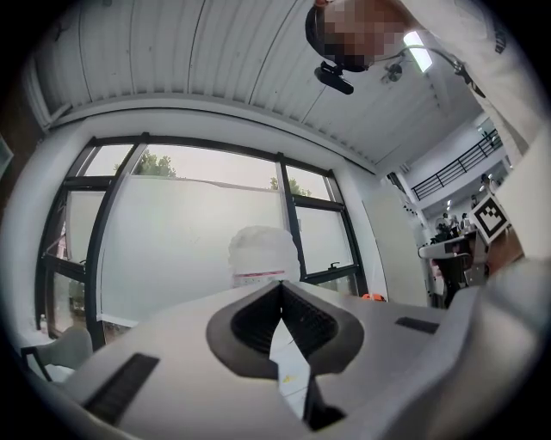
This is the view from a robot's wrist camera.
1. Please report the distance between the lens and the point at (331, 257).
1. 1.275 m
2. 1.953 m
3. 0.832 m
1
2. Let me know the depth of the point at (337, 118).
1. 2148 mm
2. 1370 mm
2
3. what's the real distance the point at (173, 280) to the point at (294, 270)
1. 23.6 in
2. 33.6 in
2
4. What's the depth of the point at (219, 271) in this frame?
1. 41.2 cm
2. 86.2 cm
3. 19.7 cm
2
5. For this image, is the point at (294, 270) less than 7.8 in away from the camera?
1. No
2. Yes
1
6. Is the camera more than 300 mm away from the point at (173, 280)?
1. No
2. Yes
2
